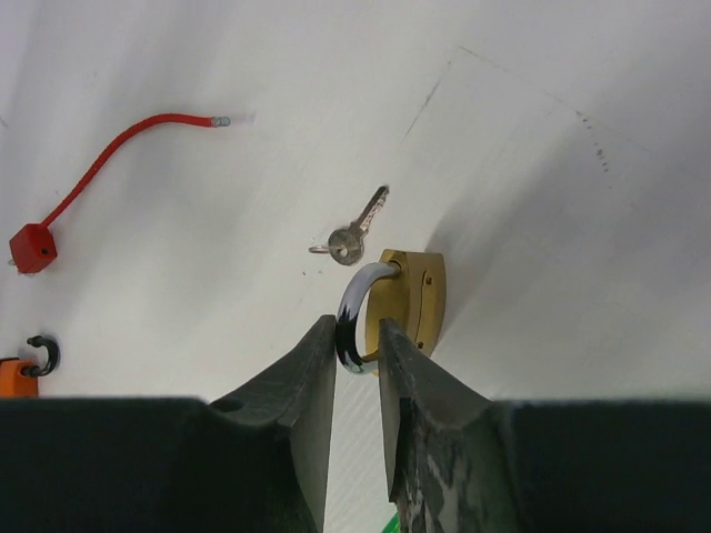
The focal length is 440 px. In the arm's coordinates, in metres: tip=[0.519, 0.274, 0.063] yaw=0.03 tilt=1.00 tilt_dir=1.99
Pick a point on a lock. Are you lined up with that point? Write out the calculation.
Lock: pixel (406, 282)
Spot straight below the gripper: (419, 315)
Error right in the picture ≈ 0.011 m, ignoring height (the point only appears left of the landing spot because of the viewpoint)
Error up in the picture ≈ 0.016 m
Picture right, in the arm's axes = (cos(yaw), sin(yaw)) = (cos(0.03), sin(0.03)) = (1.000, 0.030)
Picture up, in the arm's axes = (-sin(yaw), cos(yaw)) = (-0.030, 1.000)
Move = error right × picture right + error up × picture up = 0.011 × (1.000, 0.030) + 0.016 × (-0.030, 1.000) = (0.011, 0.016) m
Goal = tip + move = (0.519, 0.274) + (0.011, 0.016) = (0.530, 0.290) m
Length of the move = √(0.011² + 0.016²) = 0.019 m
Lined up (within 0.02 m)? 0.019 < 0.02, so yes
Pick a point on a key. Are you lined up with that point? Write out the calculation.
Key: pixel (344, 247)
Spot straight below the gripper: (419, 315)
Error right in the picture ≈ -0.039 m
Error up in the picture ≈ 0.033 m
Picture right, in the arm's axes = (cos(yaw), sin(yaw)) = (cos(0.03), sin(0.03)) = (1.000, 0.030)
Picture up, in the arm's axes = (-sin(yaw), cos(yaw)) = (-0.030, 1.000)
Move = error right × picture right + error up × picture up = -0.039 × (1.000, 0.030) + 0.033 × (-0.030, 1.000) = (-0.040, 0.032) m
Goal = tip + move = (0.519, 0.274) + (-0.040, 0.032) = (0.479, 0.306) m
Length of the move = √((-0.040)² + 0.032²) = 0.051 m
Lined up (within 0.02 m)? 0.051 ≥ 0.02, so no
